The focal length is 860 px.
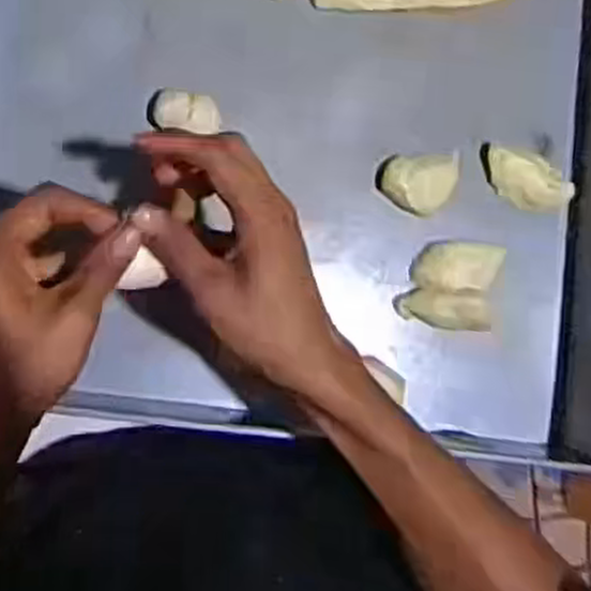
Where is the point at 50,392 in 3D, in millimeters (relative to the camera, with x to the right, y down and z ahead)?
(-110, 43, 388)

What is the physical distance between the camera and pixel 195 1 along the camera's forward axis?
566mm

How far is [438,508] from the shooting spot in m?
0.459

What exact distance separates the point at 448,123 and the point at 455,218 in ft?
0.220

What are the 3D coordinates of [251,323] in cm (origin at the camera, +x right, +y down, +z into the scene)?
(-2.1, 1.3, 41.2)

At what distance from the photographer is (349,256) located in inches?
23.63

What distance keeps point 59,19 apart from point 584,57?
37.9cm

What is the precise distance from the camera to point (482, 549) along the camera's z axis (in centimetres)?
46.7

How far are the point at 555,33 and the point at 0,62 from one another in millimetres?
393

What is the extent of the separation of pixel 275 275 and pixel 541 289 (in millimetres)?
268

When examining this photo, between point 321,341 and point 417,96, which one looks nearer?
point 321,341

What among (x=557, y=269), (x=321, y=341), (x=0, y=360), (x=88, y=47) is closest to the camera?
(x=0, y=360)

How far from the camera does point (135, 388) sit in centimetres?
56.3

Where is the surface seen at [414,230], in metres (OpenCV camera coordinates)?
(0.082, -0.046, 0.600)

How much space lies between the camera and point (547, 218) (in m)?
0.611

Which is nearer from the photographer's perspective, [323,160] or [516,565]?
[516,565]

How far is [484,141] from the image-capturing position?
605 mm

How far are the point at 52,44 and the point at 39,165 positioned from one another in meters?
0.084

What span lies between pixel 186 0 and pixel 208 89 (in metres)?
0.063

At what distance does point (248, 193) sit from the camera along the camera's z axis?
0.413m

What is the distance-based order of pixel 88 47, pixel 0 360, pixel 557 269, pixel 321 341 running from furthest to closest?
pixel 557 269 → pixel 88 47 → pixel 321 341 → pixel 0 360

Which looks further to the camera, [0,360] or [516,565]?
[516,565]

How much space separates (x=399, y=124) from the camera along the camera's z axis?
59.7 cm
